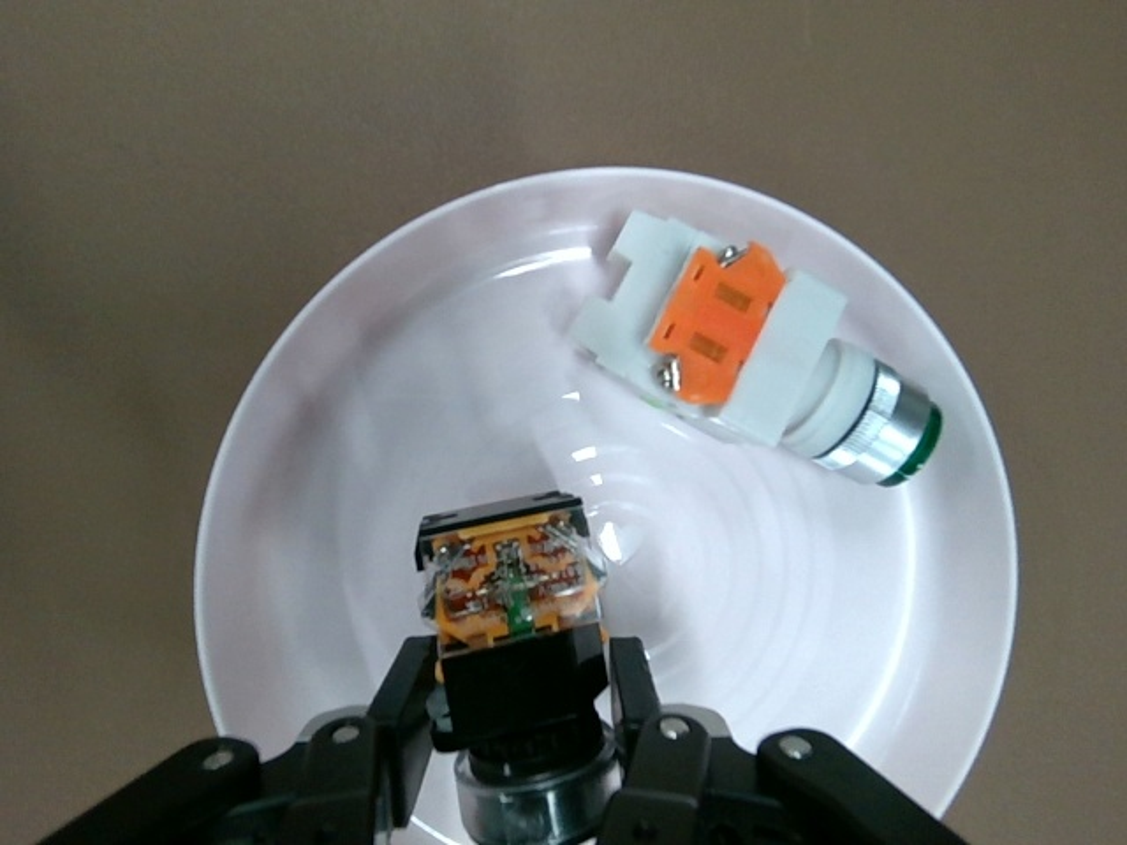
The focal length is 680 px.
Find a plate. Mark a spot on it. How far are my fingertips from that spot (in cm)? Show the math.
Where the fingertips would meet: pixel (522, 673), depth ≈ 16.4 cm
Plate: pixel (793, 594), depth ≈ 16.9 cm
Ahead = object depth - fingertip depth = 16.9 - 16.4 = 0.5 cm
Right of the fingertips ≈ 6.7 cm
Down from the fingertips ≈ -1.8 cm
Straight-line distance = sqrt(ahead^2 + right^2 + down^2) = sqrt(0.5^2 + 6.7^2 + (-1.8)^2) = 7.0 cm
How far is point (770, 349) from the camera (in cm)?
14.4
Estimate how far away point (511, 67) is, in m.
0.166
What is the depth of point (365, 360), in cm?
15.6
